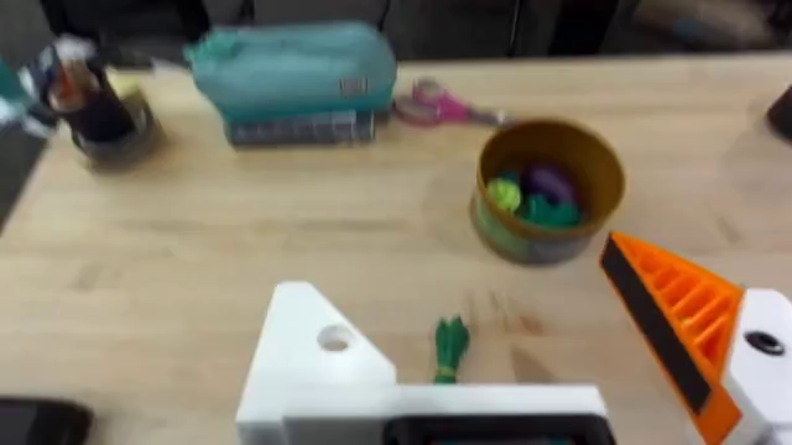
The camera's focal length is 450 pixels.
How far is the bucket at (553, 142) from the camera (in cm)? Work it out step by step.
Real size: about 14.9 cm
Opposite edges: (536, 262), (561, 120)
Size in pixels = sqrt((561 - 536)^2 + (262 - 120)^2) = 144 px
Distance from the camera = focal length * real size / size in pixels = 450 * 14.9 / 144 = 46.6 cm
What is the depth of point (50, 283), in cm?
50.3
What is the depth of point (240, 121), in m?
0.573
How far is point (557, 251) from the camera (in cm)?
43.9
